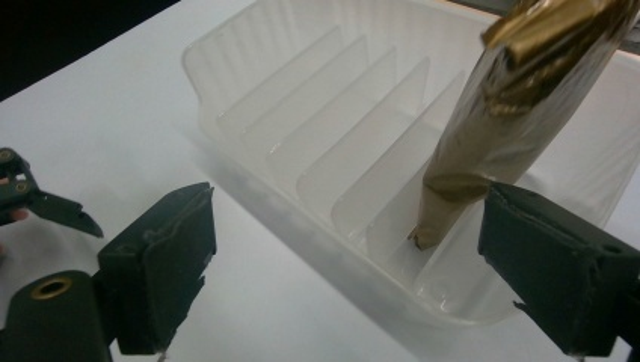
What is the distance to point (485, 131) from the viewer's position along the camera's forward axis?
0.102m

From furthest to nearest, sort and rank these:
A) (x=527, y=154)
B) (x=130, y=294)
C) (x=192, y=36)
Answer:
(x=192, y=36)
(x=527, y=154)
(x=130, y=294)

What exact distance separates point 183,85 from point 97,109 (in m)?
0.092

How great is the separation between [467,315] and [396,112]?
0.132m

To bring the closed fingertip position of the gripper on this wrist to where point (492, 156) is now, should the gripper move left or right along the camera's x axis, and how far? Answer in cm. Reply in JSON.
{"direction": "right", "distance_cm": 5.0}

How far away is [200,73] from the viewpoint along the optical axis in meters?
0.229

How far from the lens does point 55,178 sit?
0.292 metres

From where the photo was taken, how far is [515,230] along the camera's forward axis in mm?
79

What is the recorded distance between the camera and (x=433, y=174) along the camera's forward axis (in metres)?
0.144

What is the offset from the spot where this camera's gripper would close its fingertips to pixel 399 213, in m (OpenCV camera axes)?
(0.034, 0.011, 0.065)

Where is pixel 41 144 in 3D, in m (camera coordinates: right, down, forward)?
(-0.274, -0.036, 0.321)

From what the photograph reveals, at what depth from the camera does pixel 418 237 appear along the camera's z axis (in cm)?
19.9

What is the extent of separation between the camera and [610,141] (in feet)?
0.577

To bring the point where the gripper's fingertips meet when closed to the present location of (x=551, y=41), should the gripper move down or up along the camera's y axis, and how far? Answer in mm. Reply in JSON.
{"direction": "up", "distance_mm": 37}

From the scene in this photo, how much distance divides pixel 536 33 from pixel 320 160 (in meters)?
0.124

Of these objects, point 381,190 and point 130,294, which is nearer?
point 130,294

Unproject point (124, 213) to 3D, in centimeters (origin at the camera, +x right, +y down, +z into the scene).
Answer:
(-15.6, 2.6, 26.2)

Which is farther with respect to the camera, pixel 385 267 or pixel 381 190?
pixel 385 267

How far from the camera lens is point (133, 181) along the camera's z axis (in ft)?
0.916

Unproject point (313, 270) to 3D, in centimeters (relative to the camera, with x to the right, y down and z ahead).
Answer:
(-0.4, 5.9, 21.5)

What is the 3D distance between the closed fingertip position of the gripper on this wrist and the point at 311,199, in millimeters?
78

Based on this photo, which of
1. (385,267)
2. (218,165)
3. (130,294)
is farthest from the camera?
(218,165)

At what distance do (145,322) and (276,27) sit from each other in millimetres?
244

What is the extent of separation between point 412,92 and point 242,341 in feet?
0.640

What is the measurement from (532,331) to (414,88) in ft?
0.530

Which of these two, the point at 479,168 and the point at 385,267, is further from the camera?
the point at 385,267

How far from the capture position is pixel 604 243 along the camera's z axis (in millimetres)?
62
